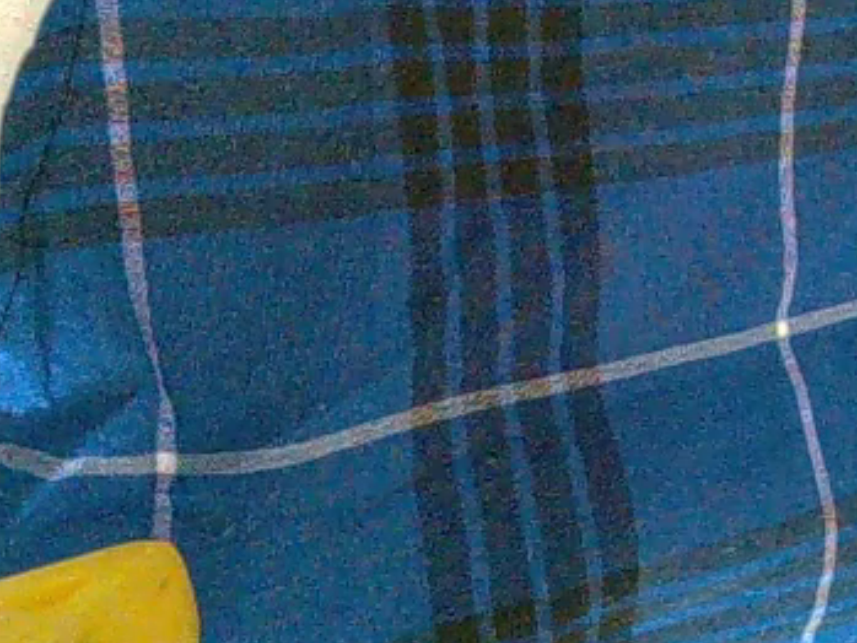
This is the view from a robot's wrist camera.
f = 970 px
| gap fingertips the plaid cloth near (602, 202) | 10 centimeters. |
